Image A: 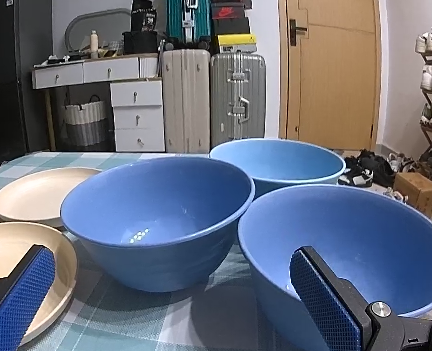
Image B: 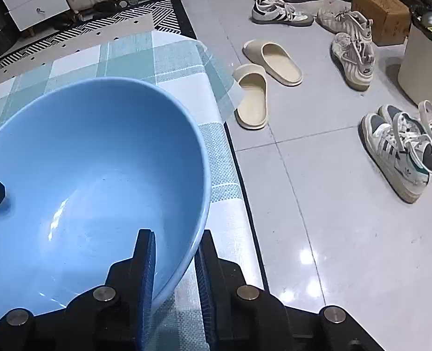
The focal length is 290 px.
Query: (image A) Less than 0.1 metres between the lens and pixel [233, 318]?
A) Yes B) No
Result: B) No
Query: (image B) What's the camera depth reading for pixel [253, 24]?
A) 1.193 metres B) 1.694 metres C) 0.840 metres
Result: A) 1.193 metres
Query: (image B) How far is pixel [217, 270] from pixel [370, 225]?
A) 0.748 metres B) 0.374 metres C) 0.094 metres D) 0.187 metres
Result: A) 0.748 metres
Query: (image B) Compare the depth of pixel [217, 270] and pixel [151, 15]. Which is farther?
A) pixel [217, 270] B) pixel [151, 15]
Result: B) pixel [151, 15]
